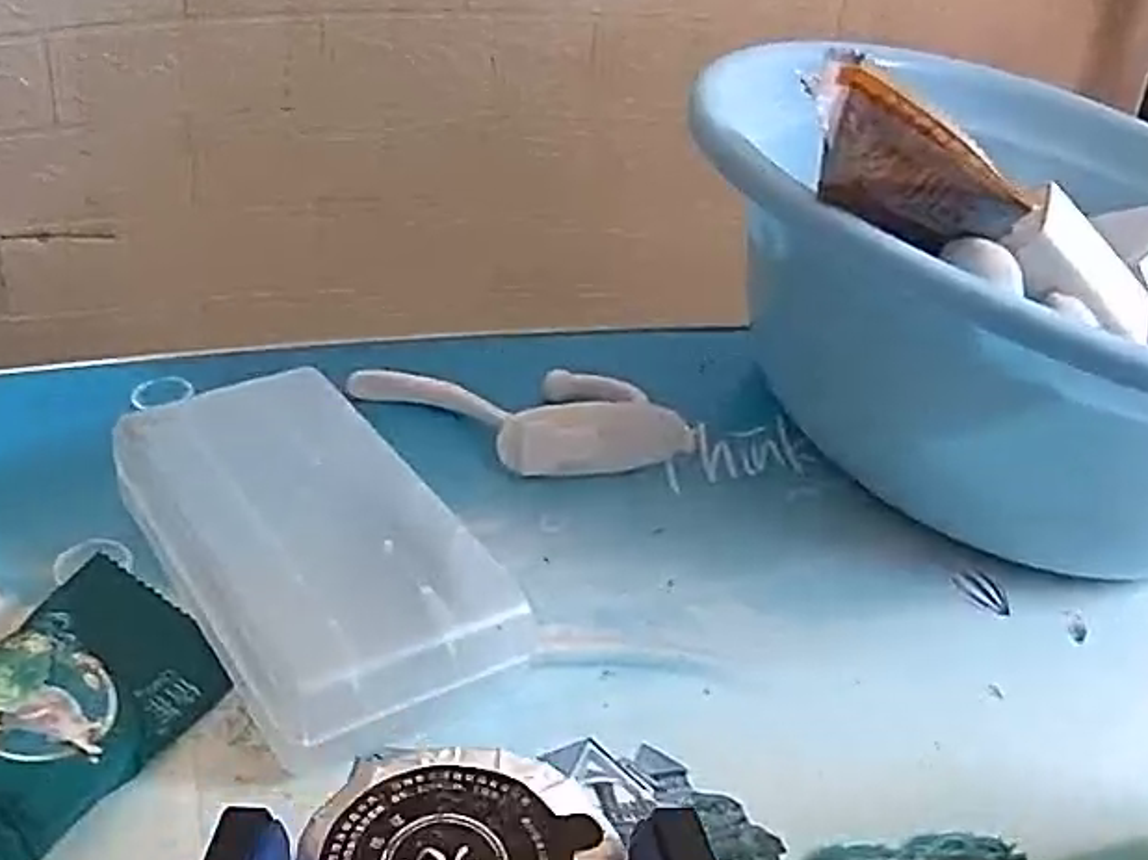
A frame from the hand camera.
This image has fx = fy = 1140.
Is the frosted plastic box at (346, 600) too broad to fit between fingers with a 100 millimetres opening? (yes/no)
No
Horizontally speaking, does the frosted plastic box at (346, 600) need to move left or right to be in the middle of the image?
Right
